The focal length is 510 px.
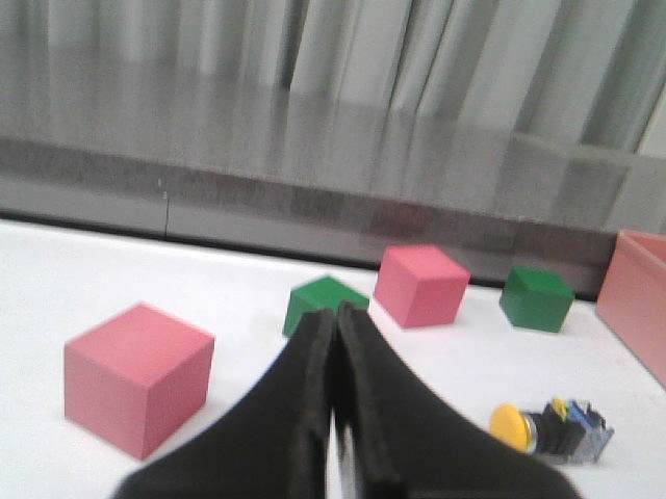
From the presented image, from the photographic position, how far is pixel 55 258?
0.49 metres

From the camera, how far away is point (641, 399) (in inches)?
17.86

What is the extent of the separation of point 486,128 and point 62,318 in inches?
36.79

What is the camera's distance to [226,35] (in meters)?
1.05

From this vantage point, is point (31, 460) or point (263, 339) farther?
point (263, 339)

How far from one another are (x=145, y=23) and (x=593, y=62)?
0.94 m

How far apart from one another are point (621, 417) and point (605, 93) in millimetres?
916

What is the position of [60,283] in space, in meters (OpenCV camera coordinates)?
(-0.240, 0.050, 0.453)

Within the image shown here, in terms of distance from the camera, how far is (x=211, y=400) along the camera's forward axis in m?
0.35

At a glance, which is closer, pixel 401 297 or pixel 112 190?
pixel 401 297

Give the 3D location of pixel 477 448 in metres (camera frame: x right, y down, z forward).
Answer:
(0.017, 0.027, 0.062)

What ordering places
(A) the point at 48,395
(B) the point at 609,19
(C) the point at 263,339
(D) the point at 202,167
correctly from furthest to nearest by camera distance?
(B) the point at 609,19 > (D) the point at 202,167 > (C) the point at 263,339 > (A) the point at 48,395

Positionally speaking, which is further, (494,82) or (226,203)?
(494,82)

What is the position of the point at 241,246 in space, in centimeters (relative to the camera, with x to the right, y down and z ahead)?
(-10.1, 2.3, 56.1)

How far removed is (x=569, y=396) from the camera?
1.442 feet

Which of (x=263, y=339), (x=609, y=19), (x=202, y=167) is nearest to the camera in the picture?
(x=263, y=339)

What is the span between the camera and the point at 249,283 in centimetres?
50.9

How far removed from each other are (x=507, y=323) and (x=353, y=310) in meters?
0.46

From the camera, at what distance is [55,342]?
0.38m

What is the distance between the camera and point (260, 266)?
0.54 meters

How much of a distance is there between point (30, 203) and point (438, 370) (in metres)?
0.44

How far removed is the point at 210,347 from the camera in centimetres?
32.5

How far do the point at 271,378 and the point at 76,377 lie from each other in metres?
0.26
